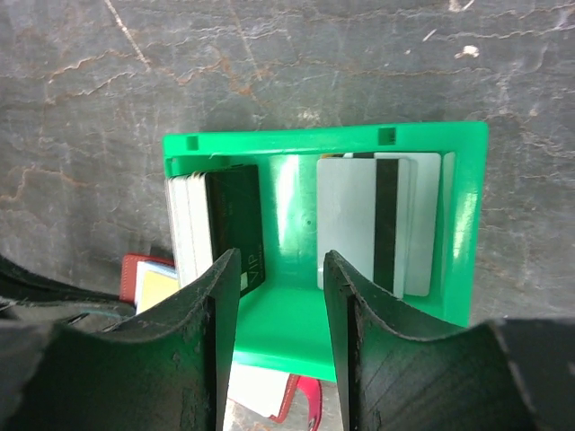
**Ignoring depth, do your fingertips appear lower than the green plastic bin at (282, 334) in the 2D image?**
No.

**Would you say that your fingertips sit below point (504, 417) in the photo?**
No.

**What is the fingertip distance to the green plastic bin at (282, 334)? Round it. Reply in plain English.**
Straight-line range from the fingertips to the green plastic bin: 7 cm.

